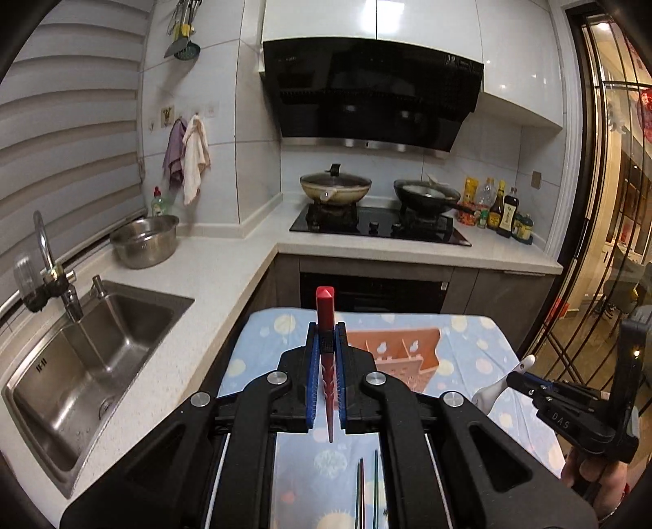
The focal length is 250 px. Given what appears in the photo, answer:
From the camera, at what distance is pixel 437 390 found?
0.42 meters

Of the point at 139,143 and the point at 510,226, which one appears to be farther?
the point at 510,226

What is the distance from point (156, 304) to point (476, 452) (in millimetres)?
686

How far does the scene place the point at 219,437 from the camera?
0.06 metres

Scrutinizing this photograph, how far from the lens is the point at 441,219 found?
44.44 inches

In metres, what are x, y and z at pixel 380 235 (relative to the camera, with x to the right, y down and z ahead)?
(0.207, -0.111, 0.951)

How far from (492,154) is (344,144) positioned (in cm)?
89.4

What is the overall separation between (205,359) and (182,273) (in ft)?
1.14

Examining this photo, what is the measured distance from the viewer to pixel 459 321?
58.8cm

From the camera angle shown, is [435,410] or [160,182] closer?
[435,410]

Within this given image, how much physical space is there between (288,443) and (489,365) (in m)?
0.47

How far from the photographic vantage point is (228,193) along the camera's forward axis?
81.9cm

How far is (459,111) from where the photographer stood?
85.4cm

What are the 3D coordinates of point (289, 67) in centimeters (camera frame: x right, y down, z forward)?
(-14.6, -78.1, 76.4)

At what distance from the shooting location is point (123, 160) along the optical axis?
671mm

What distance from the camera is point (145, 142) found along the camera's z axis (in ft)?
2.40

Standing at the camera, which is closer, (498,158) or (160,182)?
(160,182)

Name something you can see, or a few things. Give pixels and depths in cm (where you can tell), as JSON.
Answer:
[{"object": "red chopstick", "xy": [326, 326], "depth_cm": 11.4}, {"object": "steel sink", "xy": [82, 354]}]
